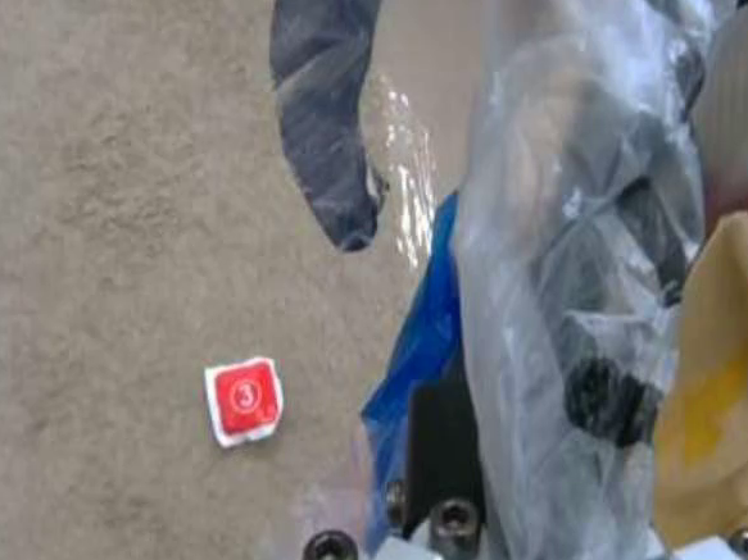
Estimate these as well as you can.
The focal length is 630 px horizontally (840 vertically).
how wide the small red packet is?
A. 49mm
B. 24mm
A
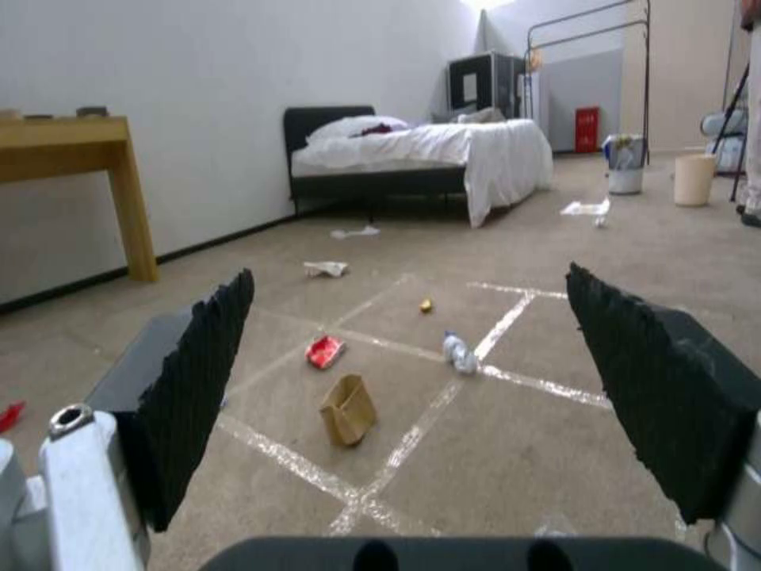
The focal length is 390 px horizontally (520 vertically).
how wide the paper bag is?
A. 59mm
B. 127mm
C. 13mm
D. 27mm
B
